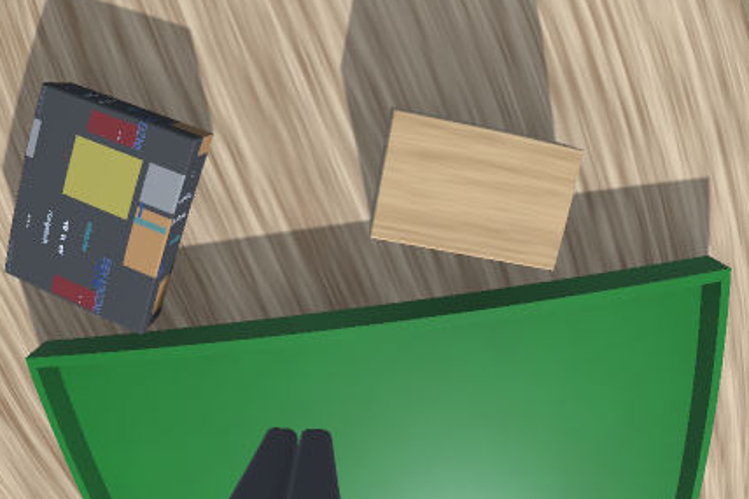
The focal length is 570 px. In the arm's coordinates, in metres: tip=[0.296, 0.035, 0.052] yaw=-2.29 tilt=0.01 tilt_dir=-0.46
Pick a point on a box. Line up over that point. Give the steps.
Box: at (104, 202)
Going straight down, the gripper lands at: (331, 297)
Error right in the image ≈ -0.080 m
Error up in the image ≈ 0.043 m
Image right, in the arm's axes = (cos(yaw), sin(yaw)) = (cos(-2.29), sin(-2.29)) = (-0.659, -0.752)
Image up, in the arm's axes = (-sin(yaw), cos(yaw)) = (0.752, -0.659)
Move = error right × image right + error up × image up = -0.080 × (-0.659, -0.752) + 0.043 × (0.752, -0.659) = (0.085, 0.032) m
New position = tip + move = (0.296, 0.035) + (0.085, 0.032) = (0.381, 0.067) m
Length of the move = √(0.085² + 0.032²) = 0.091 m
Lined up before the move (within 0.02 m)? 0.091 ≥ 0.02, so no
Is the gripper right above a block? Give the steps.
Block: at (473, 189)
Going straight down, the gripper lands at: (331, 297)
Error right in the image ≈ 0.049 m
Error up in the image ≈ 0.048 m
Image right, in the arm's axes = (cos(yaw), sin(yaw)) = (cos(-2.29), sin(-2.29)) = (-0.659, -0.752)
Image up, in the arm's axes = (-sin(yaw), cos(yaw)) = (0.752, -0.659)
Move = error right × image right + error up × image up = 0.049 × (-0.659, -0.752) + 0.048 × (0.752, -0.659) = (0.004, -0.068) m
New position = tip + move = (0.296, 0.035) + (0.004, -0.068) = (0.300, -0.033) m
Length of the move = √(0.004² + (-0.068)²) = 0.068 m
Lined up (within 0.02 m)? 0.068 ≥ 0.02, so no
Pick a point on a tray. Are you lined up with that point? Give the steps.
Tray: at (431, 442)
Going straight down, the gripper lands at: (331, 297)
Error right in the image ≈ 0.043 m
Error up in the image ≈ -0.066 m
Image right, in the arm's axes = (cos(yaw), sin(yaw)) = (cos(-2.29), sin(-2.29)) = (-0.659, -0.752)
Image up, in the arm's axes = (-sin(yaw), cos(yaw)) = (0.752, -0.659)
Move = error right × image right + error up × image up = 0.043 × (-0.659, -0.752) + (-0.066) × (0.752, -0.659) = (-0.078, 0.011) m
New position = tip + move = (0.296, 0.035) + (-0.078, 0.011) = (0.218, 0.046) m
Length of the move = √((-0.078)² + 0.011²) = 0.079 m
Lined up (within 0.02 m)? 0.079 ≥ 0.02, so no
